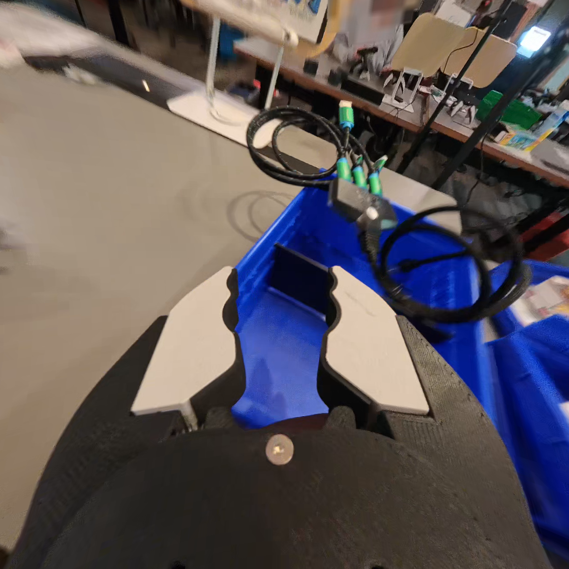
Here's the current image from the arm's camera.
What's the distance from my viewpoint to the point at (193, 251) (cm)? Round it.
32 centimetres

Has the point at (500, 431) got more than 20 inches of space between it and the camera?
No

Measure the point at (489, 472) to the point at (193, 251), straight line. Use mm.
326 millimetres

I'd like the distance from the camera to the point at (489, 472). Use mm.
50 millimetres

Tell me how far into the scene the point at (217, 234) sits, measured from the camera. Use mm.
345 millimetres

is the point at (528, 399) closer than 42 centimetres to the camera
Yes

